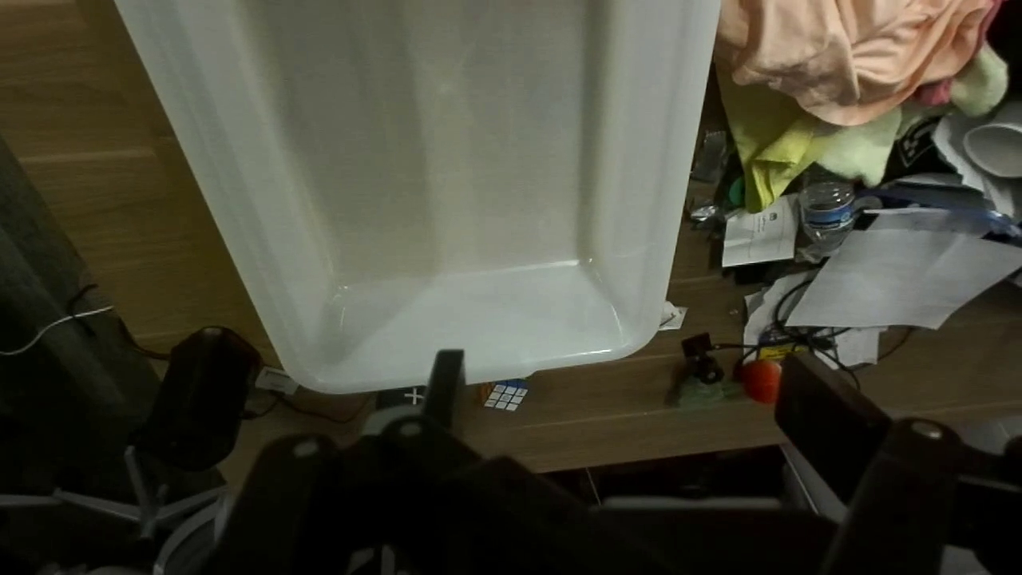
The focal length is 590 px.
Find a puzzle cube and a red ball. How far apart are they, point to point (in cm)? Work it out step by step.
Puzzle cube: pixel (505, 394), depth ≈ 95.6 cm
Red ball: pixel (763, 382), depth ≈ 103.4 cm
Difference across the image ≈ 45.4 cm
Depth difference = 103.4 − 95.6 = 7.8 cm
Total distance = √(difference across the image² + depth difference²) = √(45.4² + 7.8²) = 46.1 cm
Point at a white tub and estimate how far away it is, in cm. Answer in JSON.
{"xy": [479, 327], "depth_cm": 46.1}
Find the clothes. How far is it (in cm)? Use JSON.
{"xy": [863, 56], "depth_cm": 58.2}
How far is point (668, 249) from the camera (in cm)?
38.1
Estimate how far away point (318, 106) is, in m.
0.386
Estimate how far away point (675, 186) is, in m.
0.350
